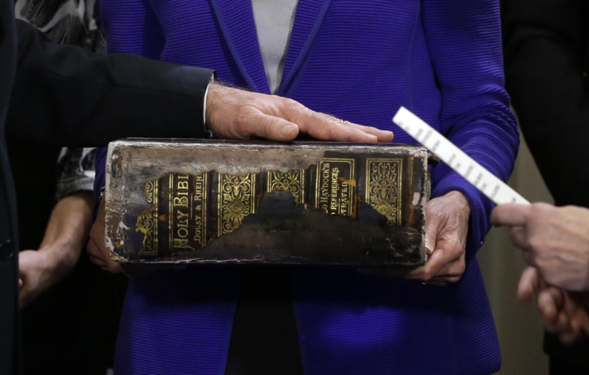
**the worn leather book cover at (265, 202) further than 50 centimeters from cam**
yep

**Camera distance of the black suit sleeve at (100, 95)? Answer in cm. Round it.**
125 centimeters

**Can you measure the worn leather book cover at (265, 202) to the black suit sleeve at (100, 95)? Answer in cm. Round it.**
26 centimeters

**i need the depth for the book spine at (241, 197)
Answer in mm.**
1117 millimeters

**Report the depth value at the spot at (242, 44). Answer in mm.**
1253 millimeters

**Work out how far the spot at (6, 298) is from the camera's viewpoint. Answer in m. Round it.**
1.08 meters

